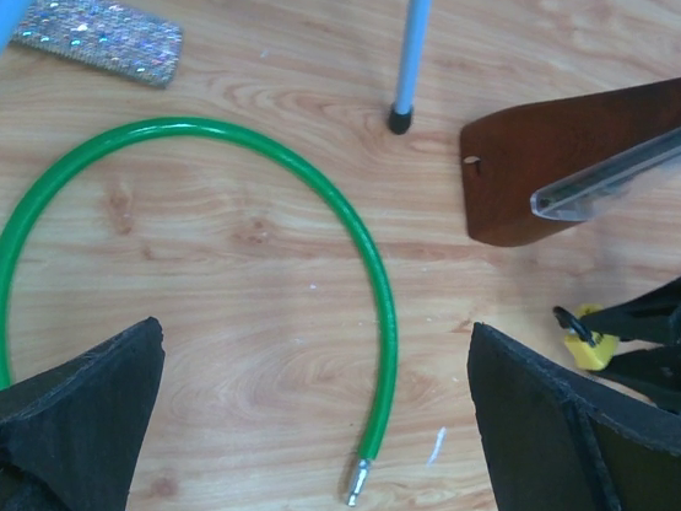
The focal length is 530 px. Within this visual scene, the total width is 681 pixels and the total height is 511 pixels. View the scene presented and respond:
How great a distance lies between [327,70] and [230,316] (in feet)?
0.682

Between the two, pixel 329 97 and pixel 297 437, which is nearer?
pixel 297 437

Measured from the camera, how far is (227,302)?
0.347 metres

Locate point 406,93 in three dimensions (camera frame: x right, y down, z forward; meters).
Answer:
(0.048, -0.119, 0.397)

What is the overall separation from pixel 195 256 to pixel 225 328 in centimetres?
5.1

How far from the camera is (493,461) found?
5.00 inches

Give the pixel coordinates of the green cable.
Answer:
(194, 129)

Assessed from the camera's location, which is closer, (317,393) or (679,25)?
(317,393)

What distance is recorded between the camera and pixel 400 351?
0.410 metres

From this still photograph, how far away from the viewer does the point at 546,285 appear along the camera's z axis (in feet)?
1.669

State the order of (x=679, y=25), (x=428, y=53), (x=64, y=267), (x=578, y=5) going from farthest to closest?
(x=679, y=25) > (x=578, y=5) > (x=428, y=53) > (x=64, y=267)

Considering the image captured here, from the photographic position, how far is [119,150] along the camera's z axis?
32.7cm

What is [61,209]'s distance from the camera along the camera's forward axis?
304mm

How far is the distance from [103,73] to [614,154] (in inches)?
13.44

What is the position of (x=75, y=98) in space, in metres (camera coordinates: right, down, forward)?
(-0.162, -0.095, 0.318)

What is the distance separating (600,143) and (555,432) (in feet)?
1.096

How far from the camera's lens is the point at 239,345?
346mm

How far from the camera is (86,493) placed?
0.096m
